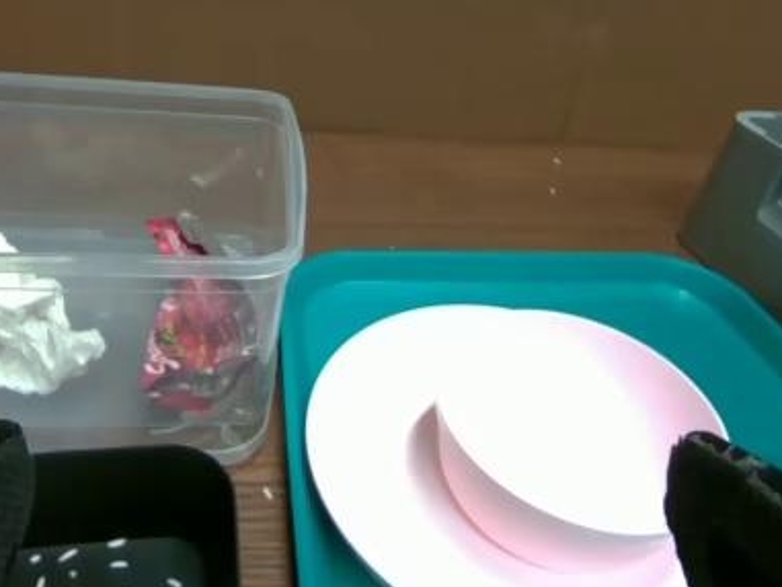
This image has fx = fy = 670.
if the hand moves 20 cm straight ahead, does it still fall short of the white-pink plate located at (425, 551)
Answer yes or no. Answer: no
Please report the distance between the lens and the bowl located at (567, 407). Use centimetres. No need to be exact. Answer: 32
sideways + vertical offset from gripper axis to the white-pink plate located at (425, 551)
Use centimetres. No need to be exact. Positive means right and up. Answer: (3, -15)
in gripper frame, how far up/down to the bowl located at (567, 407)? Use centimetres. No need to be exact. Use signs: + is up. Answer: -15
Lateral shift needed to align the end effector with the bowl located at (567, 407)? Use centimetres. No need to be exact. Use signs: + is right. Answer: 10
